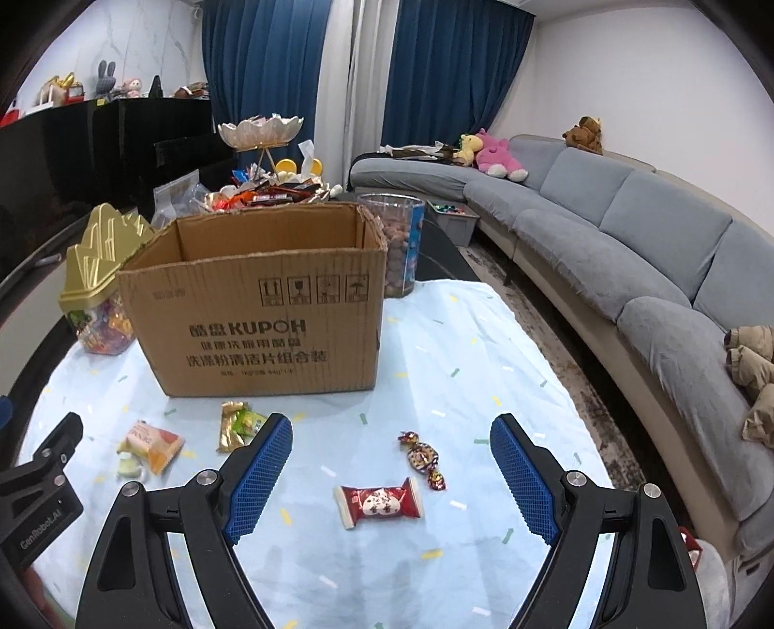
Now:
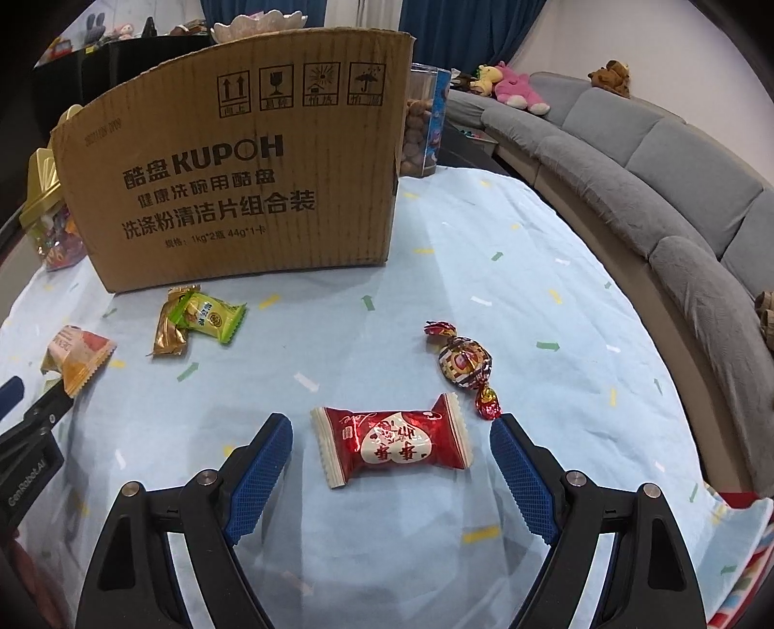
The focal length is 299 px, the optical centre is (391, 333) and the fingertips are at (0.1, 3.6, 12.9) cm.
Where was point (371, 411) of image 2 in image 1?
[367, 487]
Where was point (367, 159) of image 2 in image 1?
[359, 333]
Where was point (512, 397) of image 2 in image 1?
[455, 475]
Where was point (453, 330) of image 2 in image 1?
[417, 437]
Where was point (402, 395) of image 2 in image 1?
[385, 477]
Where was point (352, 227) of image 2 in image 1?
[351, 371]
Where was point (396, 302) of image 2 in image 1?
[381, 418]
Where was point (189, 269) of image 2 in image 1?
[237, 389]
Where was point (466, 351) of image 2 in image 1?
[422, 452]
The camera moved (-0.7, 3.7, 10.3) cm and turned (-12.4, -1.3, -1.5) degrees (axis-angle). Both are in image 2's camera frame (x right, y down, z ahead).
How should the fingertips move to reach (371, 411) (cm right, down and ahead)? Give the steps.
Match in image 1: (367, 487)
Lens distortion: too large to triangulate
Estimated depth ≈ 13.5 cm
Right of the camera = (x - centre x) · depth / focal length = (371 - 391) · 13.5 / 299 = -0.9 cm
Down from the camera = (y - centre y) · depth / focal length = (411 - 333) · 13.5 / 299 = 3.5 cm
From the fingertips = (right, down, depth) - fingertips = (-0.9, 3.5, 13.5) - (0.1, 3.6, 12.9) = (-1.0, -0.1, 0.6) cm
Would the fingertips close on that exact spot? maybe
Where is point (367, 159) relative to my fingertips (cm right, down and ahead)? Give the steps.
Match in image 1: (359, 333)
Lens distortion: too large to triangulate
Estimated depth ≈ 13.7 cm
Right of the camera ≈ -1.3 cm
Down from the camera ≈ -9.1 cm
From the fingertips = (right, down, depth) - fingertips = (-1.3, -9.1, 13.7) - (0.1, 3.6, 12.9) = (-1.4, -12.7, 0.8) cm
Would the fingertips close on that exact spot? no
